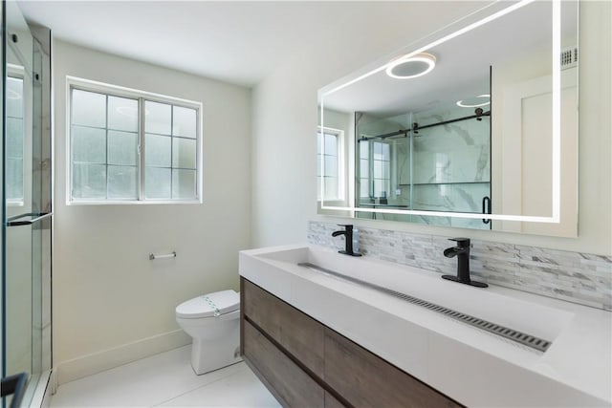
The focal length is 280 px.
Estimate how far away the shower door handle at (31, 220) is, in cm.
139.8
